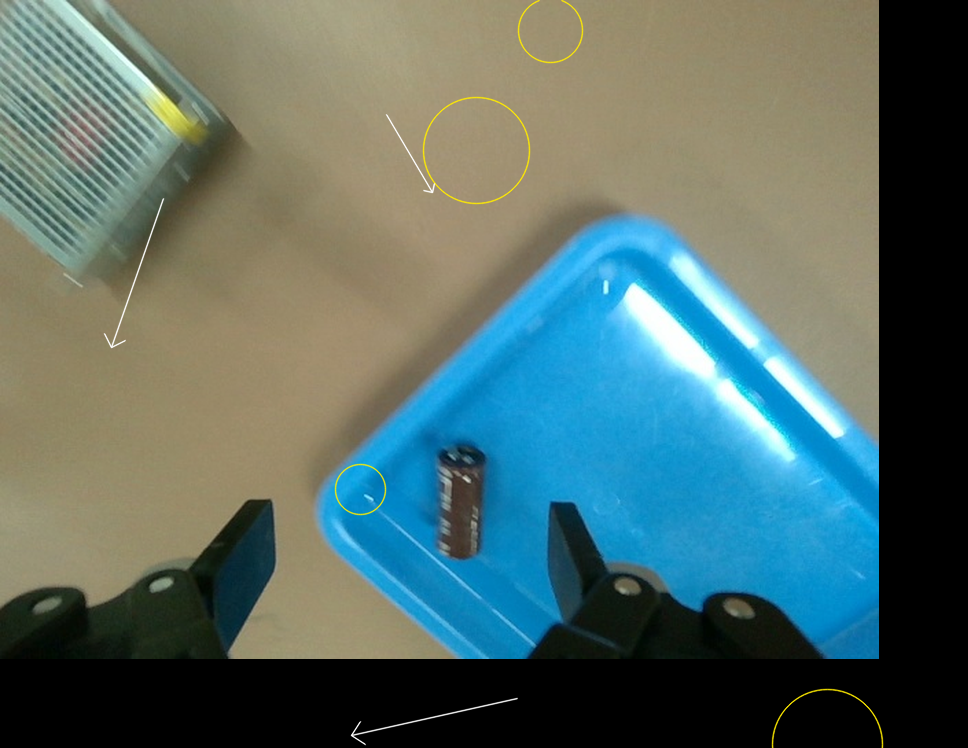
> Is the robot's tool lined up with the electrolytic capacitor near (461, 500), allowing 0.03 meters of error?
no
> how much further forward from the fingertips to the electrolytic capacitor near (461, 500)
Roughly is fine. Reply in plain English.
The fingertips would draw level with the electrolytic capacitor near (461, 500) after a forward move of 0.13 meters.
